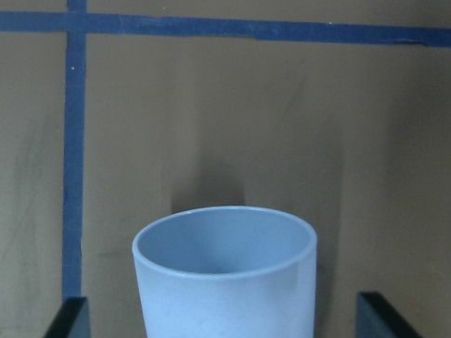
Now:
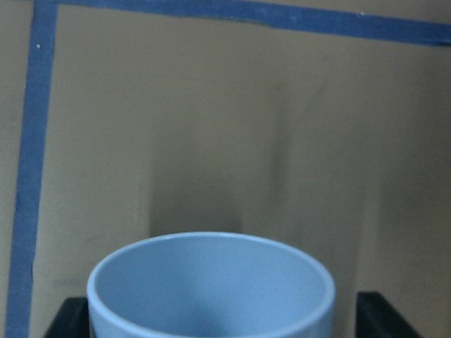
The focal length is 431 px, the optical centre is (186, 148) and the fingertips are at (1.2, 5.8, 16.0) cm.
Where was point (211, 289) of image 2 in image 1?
[223, 249]
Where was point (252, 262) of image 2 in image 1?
[255, 227]
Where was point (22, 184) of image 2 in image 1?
[68, 179]
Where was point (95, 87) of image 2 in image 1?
[120, 98]
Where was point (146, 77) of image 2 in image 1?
[161, 87]
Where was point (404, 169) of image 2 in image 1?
[373, 147]
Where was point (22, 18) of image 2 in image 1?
[58, 47]
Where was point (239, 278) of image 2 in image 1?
[245, 240]
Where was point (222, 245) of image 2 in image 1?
[229, 216]
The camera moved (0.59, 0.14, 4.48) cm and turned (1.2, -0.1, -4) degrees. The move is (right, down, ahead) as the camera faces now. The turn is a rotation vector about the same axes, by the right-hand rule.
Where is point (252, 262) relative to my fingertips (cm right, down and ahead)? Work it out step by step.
Same point in image 1: (255, 227)
Lens distortion: small
With the camera's turn undone = (255, 227) rotated by (-1.2, 0.1, 4) degrees = (250, 241)
Parallax in y = 241 - 262 = -21 px
Pixels from centre = 241 - 148 = 93 px
Depth = (focal length * move down - pixels from centre * move ahead) / parallax = (431 * 0.14 - 93 * 4.48) / (-21) = (60.34 - 416.64) / (-21) = -356.3 / (-21) = 17.0 cm
Right of the camera = (x - centre x) * depth / focal length = (252 - 186) * 17.0 / 431 = 2.6 cm
Down from the camera = (y - centre y) * depth / focal length = (262 - 148) * 17.0 / 431 = 4.5 cm
Offset = (right, down, depth) - fingertips = (2.6, 4.5, 17.0) - (1.2, 5.8, 16.0) = (1.4, -1.3, 1.0) cm
If I closed now, would that point be between the fingertips? maybe
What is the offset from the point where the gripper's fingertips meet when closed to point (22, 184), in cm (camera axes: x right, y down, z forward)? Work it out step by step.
Same point in image 1: (68, 179)
Lens distortion: small
With the camera's turn undone = (68, 179) rotated by (-1.2, 0.1, 4) degrees = (66, 180)
Parallax in x = 66 - 22 = 44 px
Pixels from centre = 66 - 186 = -120 px
Depth = (focal length * move right - pixels from centre * move ahead) / parallax = (431 * 0.59 - (-120) * 4.48) / 44 = (254.29 - (-537.6)) / 44 = 791.89 / 44 = 18.0 cm
Right of the camera = (x - centre x) * depth / focal length = (22 - 186) * 18.0 / 431 = -6.8 cm
Down from the camera = (y - centre y) * depth / focal length = (184 - 148) * 18.0 / 431 = 1.5 cm
Offset = (right, down, depth) - fingertips = (-6.8, 1.5, 18.0) - (1.2, 5.8, 16.0) = (-8.0, -4.3, 2.0) cm
If I closed now, would that point be between the fingertips? no
